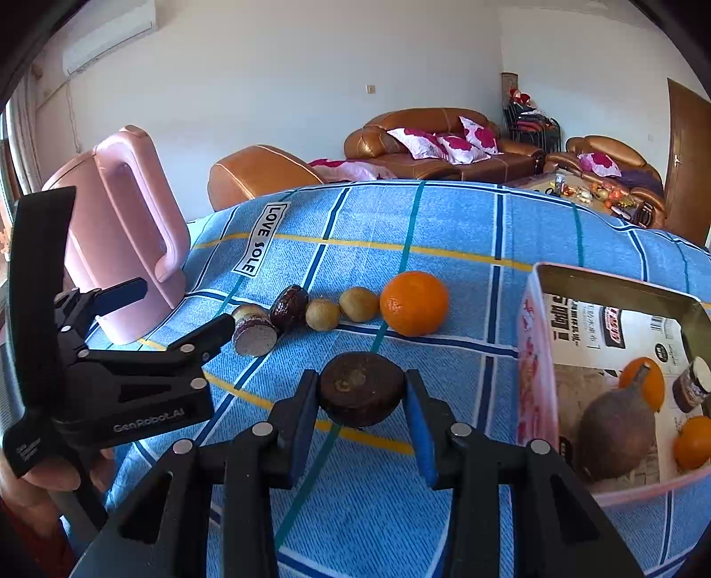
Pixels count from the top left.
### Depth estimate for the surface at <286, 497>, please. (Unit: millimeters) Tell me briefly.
Somewhere near 115 millimetres.

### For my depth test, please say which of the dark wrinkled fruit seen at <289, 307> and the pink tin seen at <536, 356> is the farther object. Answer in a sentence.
The dark wrinkled fruit is the farther one.

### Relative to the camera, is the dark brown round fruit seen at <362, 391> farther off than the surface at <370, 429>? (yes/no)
No

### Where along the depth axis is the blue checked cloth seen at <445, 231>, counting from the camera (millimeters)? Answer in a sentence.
The blue checked cloth seen at <445, 231> sits about 223 millimetres away.

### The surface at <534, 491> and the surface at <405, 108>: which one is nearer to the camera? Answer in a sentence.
That would be the surface at <534, 491>.

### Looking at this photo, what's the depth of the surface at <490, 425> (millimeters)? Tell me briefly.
Close to 130 millimetres.

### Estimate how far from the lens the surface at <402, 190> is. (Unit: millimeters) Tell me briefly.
Estimated at 252 millimetres.

